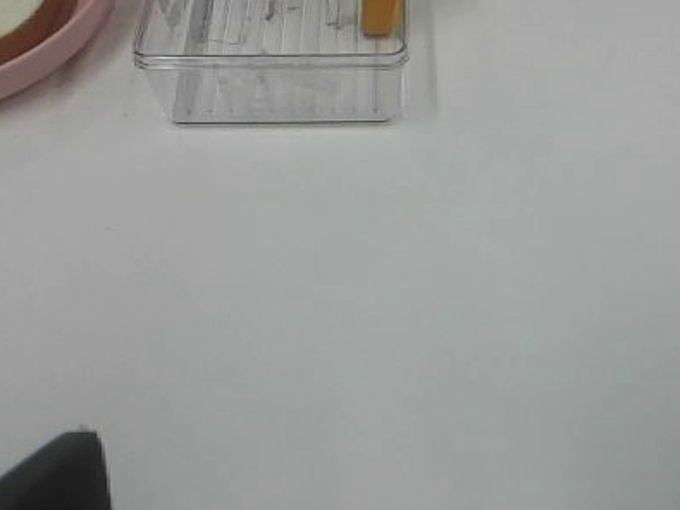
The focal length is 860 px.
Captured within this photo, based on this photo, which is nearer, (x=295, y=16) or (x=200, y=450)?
(x=200, y=450)

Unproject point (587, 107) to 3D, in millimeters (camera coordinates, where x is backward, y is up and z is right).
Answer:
(-450, 78, 132)

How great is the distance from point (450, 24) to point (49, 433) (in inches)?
11.96

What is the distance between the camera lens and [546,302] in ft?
1.254

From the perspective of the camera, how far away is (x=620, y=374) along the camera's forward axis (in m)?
0.359

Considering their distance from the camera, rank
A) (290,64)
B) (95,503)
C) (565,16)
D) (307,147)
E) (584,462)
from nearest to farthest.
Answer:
(95,503), (584,462), (290,64), (307,147), (565,16)

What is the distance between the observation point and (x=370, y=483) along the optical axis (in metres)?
0.339

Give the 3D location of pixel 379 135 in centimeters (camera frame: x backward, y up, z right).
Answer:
(-44.7, 6.2, 2.1)

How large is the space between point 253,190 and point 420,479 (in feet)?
0.551

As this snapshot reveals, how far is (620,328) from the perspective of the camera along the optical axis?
372 mm

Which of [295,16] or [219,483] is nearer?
[219,483]

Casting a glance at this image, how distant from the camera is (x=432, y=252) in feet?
1.316

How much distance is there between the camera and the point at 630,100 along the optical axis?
0.451m

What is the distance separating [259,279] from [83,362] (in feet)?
0.271

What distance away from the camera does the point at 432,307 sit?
15.11 inches

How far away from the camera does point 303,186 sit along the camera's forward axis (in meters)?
0.429

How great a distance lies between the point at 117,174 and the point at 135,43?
65 millimetres

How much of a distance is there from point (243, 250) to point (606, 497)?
19.3cm

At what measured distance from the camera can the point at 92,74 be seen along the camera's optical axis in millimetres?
483

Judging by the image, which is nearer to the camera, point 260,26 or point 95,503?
point 95,503

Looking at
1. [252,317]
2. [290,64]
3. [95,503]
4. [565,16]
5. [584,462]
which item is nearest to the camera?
[95,503]

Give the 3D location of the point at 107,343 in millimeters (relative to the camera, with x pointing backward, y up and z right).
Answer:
(-383, -39, -101)

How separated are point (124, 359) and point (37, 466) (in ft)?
0.910
